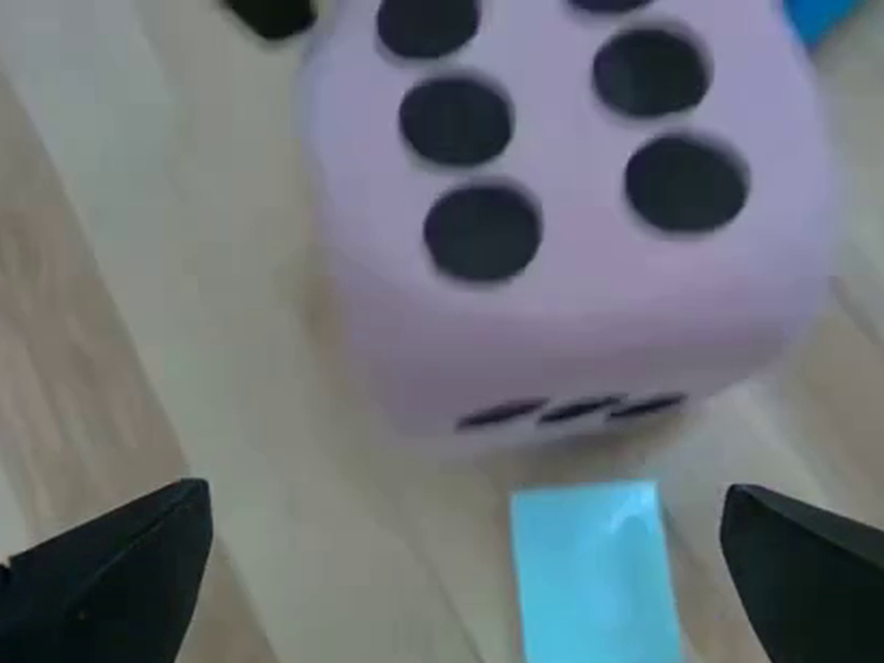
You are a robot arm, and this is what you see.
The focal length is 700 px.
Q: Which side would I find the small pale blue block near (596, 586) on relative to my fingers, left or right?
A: Right.
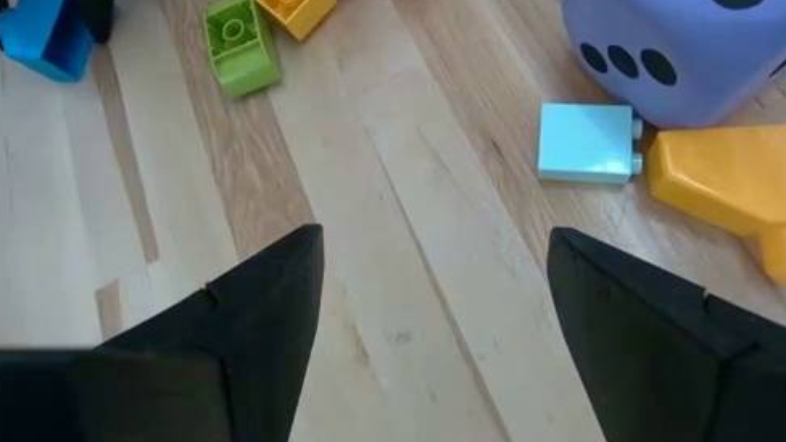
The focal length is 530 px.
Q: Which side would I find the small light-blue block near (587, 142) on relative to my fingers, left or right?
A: Right.
